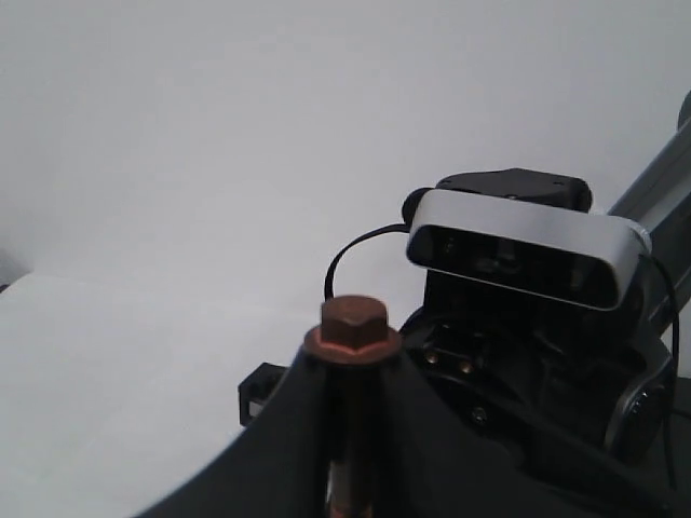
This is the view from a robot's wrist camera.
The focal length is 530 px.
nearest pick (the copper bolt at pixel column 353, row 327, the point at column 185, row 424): copper bolt at pixel column 353, row 327
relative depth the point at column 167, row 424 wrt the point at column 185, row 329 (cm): -18
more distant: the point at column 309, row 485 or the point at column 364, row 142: point at column 364, row 142
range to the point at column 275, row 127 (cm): 65
